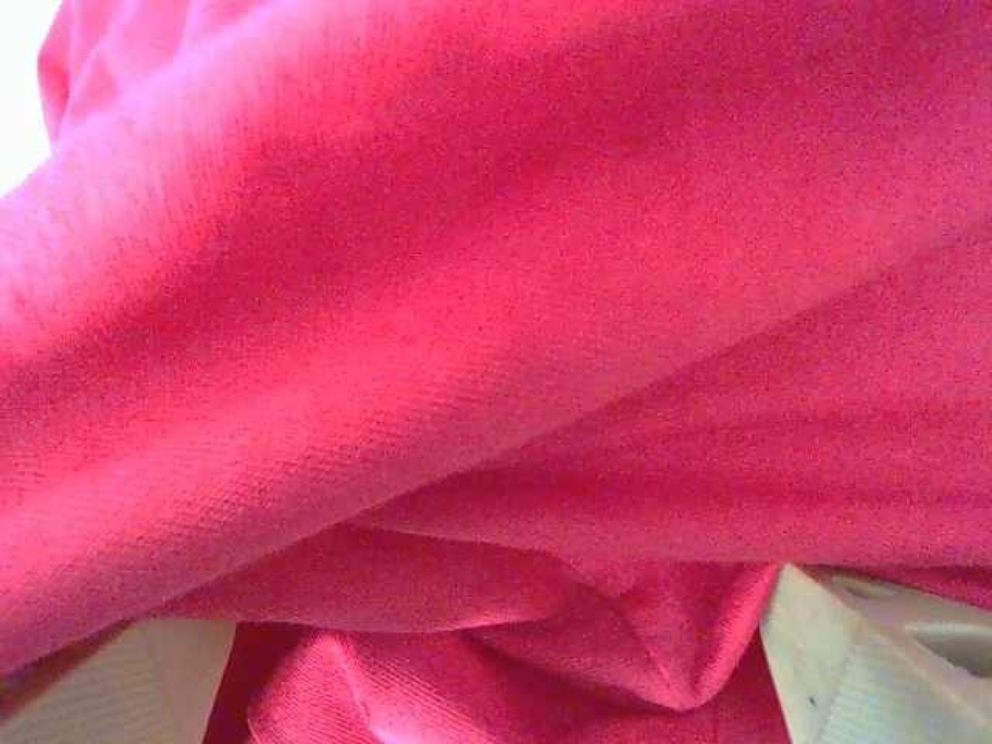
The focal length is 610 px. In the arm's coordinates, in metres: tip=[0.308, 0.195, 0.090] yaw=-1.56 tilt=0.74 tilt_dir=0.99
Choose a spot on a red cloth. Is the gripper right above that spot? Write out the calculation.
Red cloth: at (459, 510)
Where the gripper would land: (496, 588)
Gap right in the picture ≈ 0.008 m, after correcting for the viewing angle (in raw pixels, the point is left of the landing spot)
Gap up in the picture ≈ 0.019 m
Picture right, in the arm's axes = (cos(yaw), sin(yaw)) = (cos(-1.56), sin(-1.56)) = (0.011, -1.000)
Picture up, in the arm's axes = (-sin(yaw), cos(yaw)) = (1.000, 0.011)
Move = gap right × picture right + gap up × picture up = 0.008 × (0.011, -1.000) + 0.019 × (1.000, 0.011) = (0.019, -0.008) m
Target = tip + move = (0.308, 0.195) + (0.019, -0.008) = (0.327, 0.187) m
Length of the move = √(0.019² + (-0.008)²) = 0.021 m
Lined up (within 0.02 m)? 0.021 ≥ 0.02, so no
